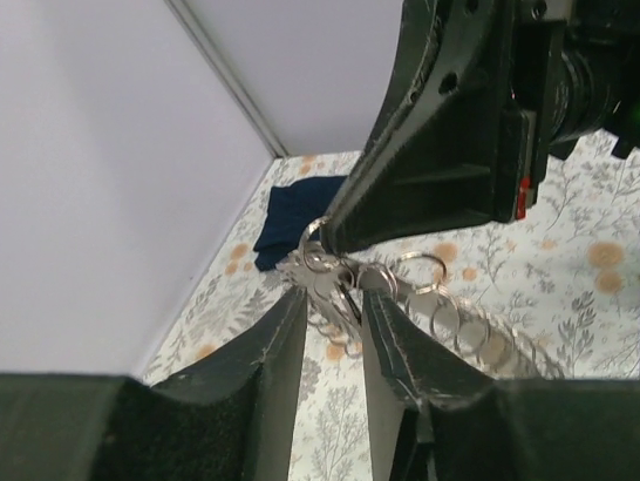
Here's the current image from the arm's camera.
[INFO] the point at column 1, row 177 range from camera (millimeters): 636
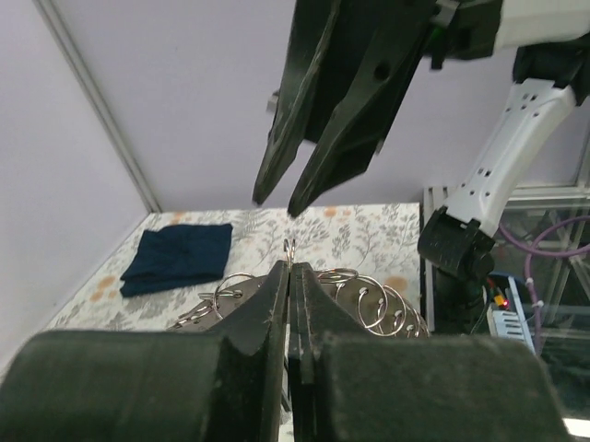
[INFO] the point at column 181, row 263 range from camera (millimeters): 727
